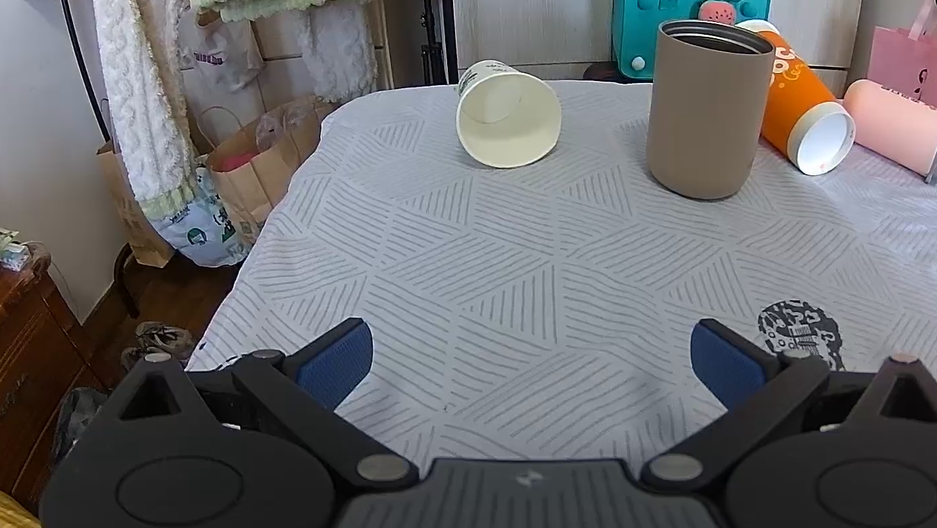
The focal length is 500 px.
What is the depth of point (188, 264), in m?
1.182
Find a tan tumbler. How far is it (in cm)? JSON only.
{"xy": [708, 118], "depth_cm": 27.9}
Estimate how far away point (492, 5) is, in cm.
98.8
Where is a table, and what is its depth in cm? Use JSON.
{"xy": [553, 276], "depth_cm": 26.1}
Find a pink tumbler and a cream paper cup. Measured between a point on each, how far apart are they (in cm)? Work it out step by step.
Pink tumbler: at (901, 128), depth ≈ 33.8 cm
Cream paper cup: at (506, 112), depth ≈ 34.0 cm
Gap across the image ≈ 33.8 cm
Depth gap = 34.0 − 33.8 = 0.2 cm
Distance = √(gap across the image² + depth gap²) = √(33.8² + 0.2²) = 33.8 cm
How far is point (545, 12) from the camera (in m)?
1.007
